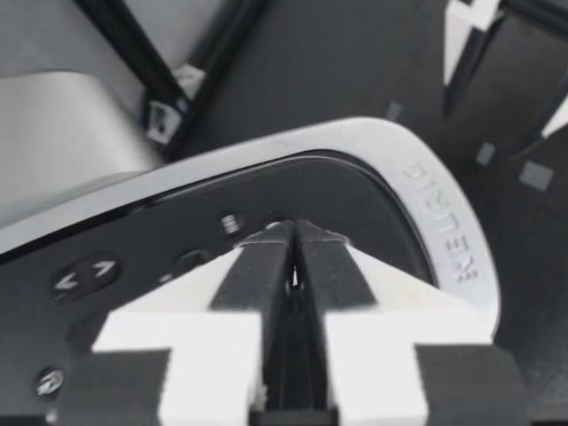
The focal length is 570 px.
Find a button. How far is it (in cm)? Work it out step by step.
Pixel: (93, 272)
Opposite edges: (52, 290), (118, 261)
Size in pixels = √((118 − 52)² + (290 − 261)²) = 72 px
Actual size ≈ 2.1 cm
Depth = focal length × actual size / size in pixels = 570 × 2.1 / 72 = 16.6 cm
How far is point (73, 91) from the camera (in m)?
0.217
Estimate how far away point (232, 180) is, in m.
0.183
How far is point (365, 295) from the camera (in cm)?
7.5
